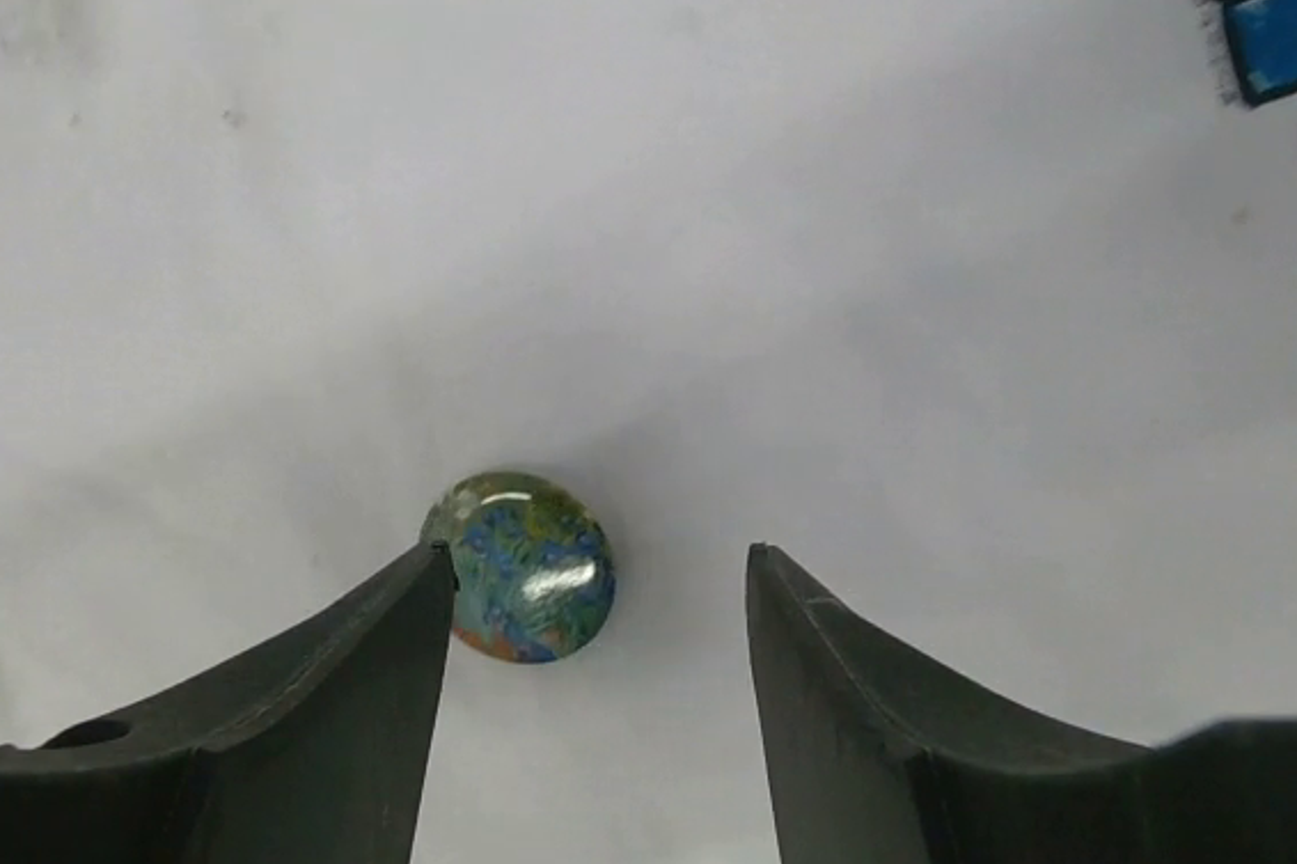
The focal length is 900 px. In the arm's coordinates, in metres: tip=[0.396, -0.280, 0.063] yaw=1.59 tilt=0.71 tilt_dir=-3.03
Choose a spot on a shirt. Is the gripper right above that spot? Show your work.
Shirt: pixel (812, 239)
Spot straight below the gripper: (618, 513)
Error right in the picture ≈ 0.037 m
Error up in the picture ≈ 0.056 m
Picture right, in the arm's axes = (cos(yaw), sin(yaw)) = (cos(1.59), sin(1.59)) = (-0.019, 1.000)
Picture up, in the arm's axes = (-sin(yaw), cos(yaw)) = (-1.000, -0.019)
Move = error right × picture right + error up × picture up = 0.037 × (-0.019, 1.000) + 0.056 × (-1.000, -0.019) = (-0.057, 0.036) m
Goal = tip + move = (0.396, -0.280) + (-0.057, 0.036) = (0.339, -0.244) m
Length of the move = √((-0.057)² + 0.036²) = 0.067 m
Lined up (within 0.02 m)? 0.067 ≥ 0.02, so no
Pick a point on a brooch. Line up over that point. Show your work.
Brooch: pixel (519, 564)
Spot straight below the gripper: (618, 513)
Error right in the picture ≈ -0.021 m
Error up in the picture ≈ -0.011 m
Picture right, in the arm's axes = (cos(yaw), sin(yaw)) = (cos(1.59), sin(1.59)) = (-0.019, 1.000)
Picture up, in the arm's axes = (-sin(yaw), cos(yaw)) = (-1.000, -0.019)
Move = error right × picture right + error up × picture up = -0.021 × (-0.019, 1.000) + (-0.011) × (-1.000, -0.019) = (0.011, -0.021) m
Goal = tip + move = (0.396, -0.280) + (0.011, -0.021) = (0.407, -0.301) m
Length of the move = √(0.011² + (-0.021)²) = 0.024 m
Already lined up (within 0.02 m)? 0.024 ≥ 0.02, so no
